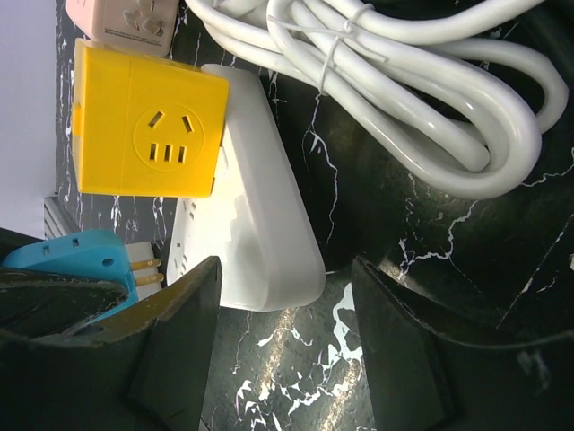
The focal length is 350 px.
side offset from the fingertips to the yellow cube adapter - 5.7 centimetres left.
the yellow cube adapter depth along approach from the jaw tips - 4.5 centimetres.
